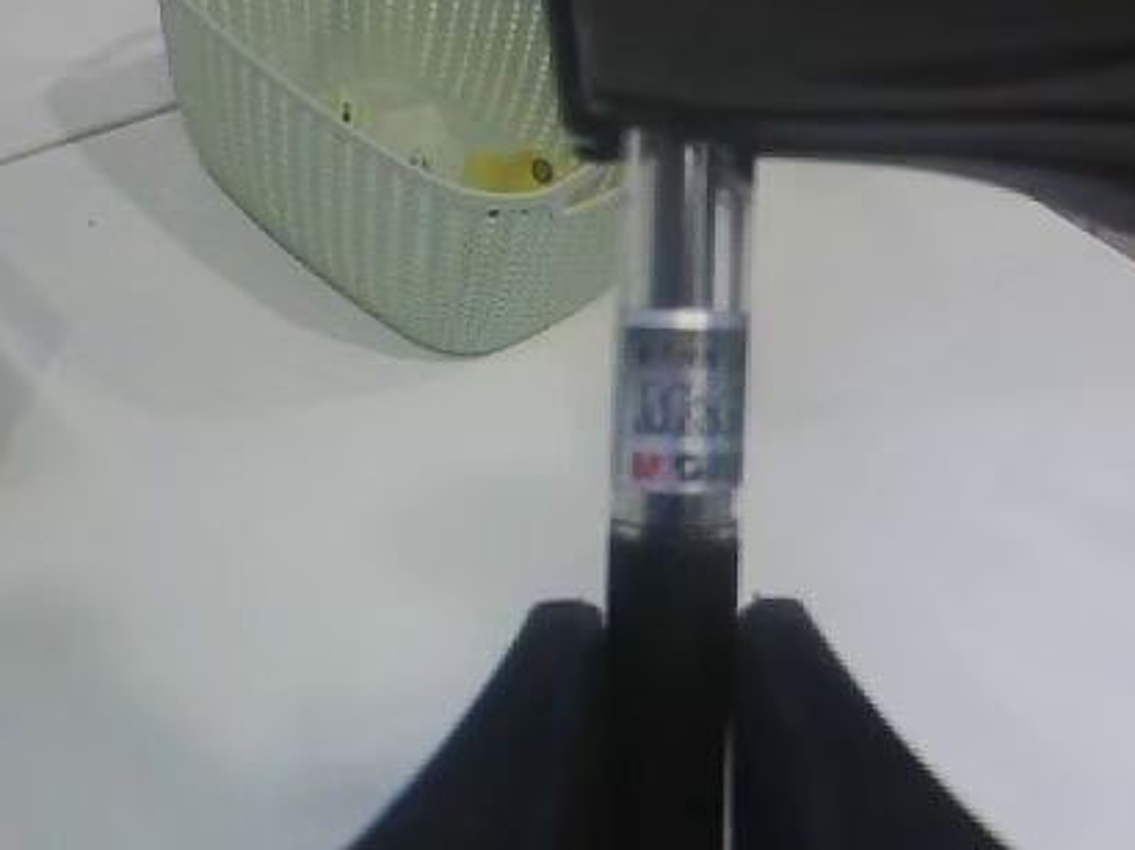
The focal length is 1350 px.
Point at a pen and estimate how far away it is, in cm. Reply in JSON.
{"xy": [672, 525], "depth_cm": 10.5}
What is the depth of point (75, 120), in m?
0.59
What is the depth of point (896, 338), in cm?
59.4
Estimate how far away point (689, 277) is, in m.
0.10
